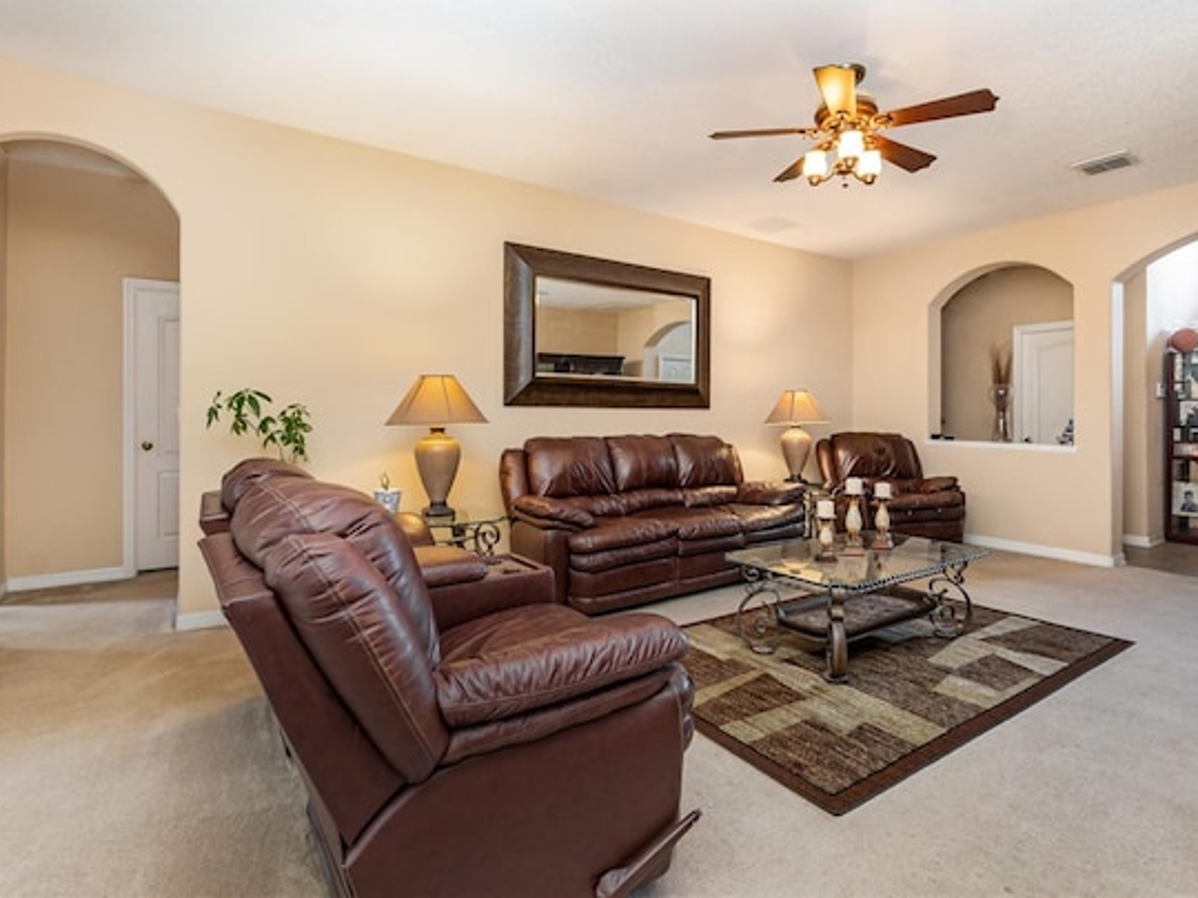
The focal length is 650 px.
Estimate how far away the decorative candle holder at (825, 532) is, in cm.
335.4
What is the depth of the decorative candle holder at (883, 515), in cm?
357.6
